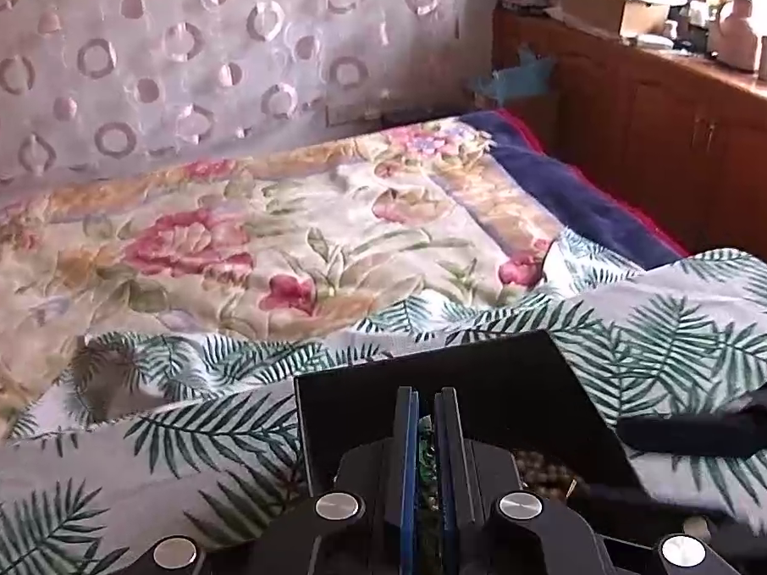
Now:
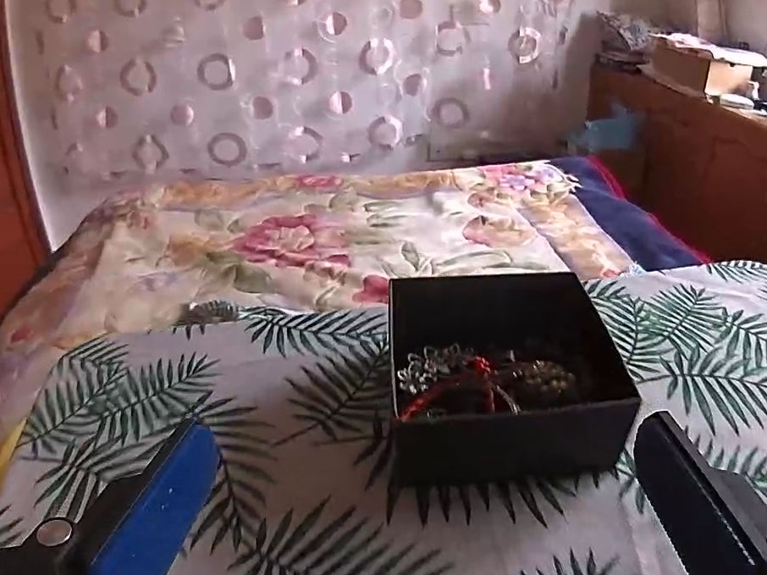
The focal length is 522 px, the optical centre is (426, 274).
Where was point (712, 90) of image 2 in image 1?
[628, 31]
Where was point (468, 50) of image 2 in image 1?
[362, 6]
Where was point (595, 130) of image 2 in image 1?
[503, 80]
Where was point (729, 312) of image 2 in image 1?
[719, 328]
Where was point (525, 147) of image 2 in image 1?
[429, 102]
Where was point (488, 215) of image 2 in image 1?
[399, 187]
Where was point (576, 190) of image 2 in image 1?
[491, 148]
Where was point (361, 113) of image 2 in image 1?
[252, 84]
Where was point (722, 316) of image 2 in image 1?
[712, 335]
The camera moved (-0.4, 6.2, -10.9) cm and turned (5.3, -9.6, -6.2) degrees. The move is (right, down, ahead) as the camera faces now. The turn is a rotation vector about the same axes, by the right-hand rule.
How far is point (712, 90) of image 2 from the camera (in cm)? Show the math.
Same point in image 1: (628, 31)
Lens distortion: too large to triangulate
Depth: about 153.9 cm
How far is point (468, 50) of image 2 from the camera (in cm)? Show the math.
Same point in image 1: (362, 6)
Lens distortion: too large to triangulate
Depth: about 201.4 cm
